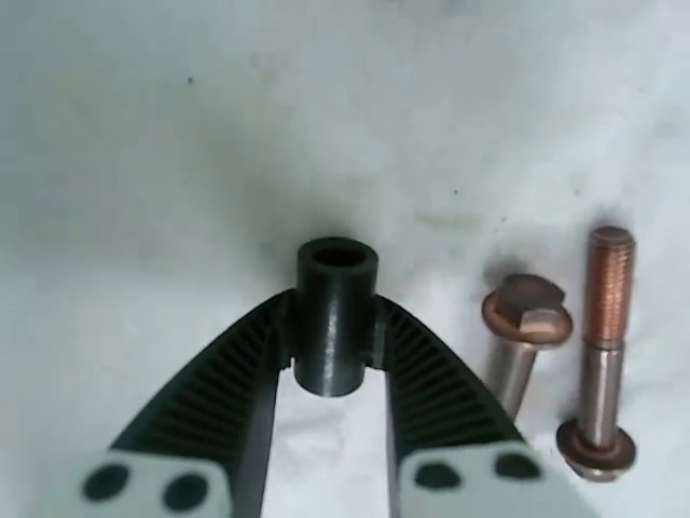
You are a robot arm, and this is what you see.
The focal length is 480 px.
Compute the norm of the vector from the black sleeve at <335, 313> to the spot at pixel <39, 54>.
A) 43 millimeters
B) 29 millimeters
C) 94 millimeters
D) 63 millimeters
C) 94 millimeters

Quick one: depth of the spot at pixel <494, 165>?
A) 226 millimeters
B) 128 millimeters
B) 128 millimeters

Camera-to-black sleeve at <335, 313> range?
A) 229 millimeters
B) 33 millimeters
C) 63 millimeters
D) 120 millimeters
D) 120 millimeters

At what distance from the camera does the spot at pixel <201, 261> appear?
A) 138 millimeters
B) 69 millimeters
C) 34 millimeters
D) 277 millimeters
A) 138 millimeters

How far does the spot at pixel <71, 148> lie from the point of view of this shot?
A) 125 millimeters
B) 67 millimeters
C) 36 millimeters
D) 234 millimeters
A) 125 millimeters

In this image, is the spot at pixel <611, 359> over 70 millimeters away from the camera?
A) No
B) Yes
B) Yes

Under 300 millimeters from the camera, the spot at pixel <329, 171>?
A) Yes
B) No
A) Yes

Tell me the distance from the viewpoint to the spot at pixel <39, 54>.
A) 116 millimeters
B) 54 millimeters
A) 116 millimeters

